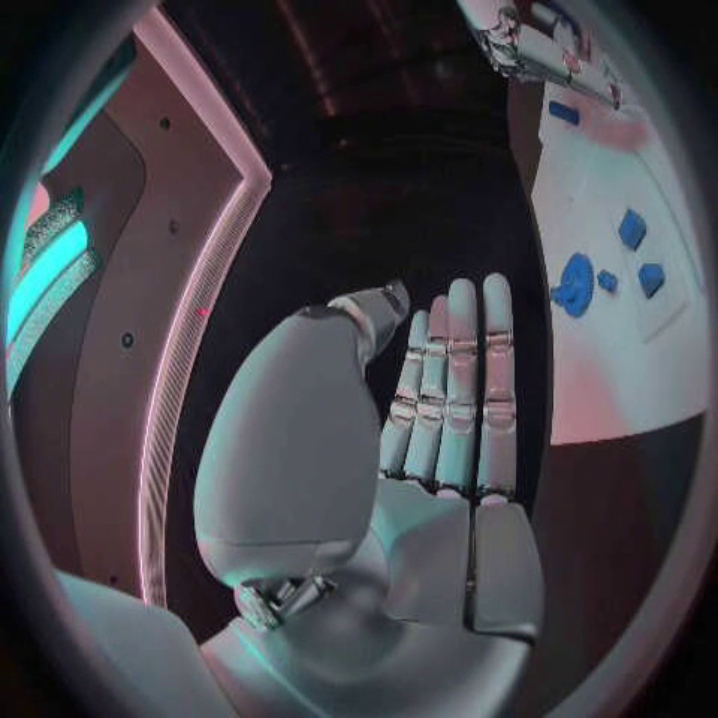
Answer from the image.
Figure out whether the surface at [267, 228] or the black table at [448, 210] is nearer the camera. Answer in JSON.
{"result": "black table at [448, 210]"}
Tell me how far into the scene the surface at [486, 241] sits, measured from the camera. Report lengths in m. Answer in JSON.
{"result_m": 0.714}
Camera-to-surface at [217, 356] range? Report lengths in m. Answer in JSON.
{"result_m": 1.102}
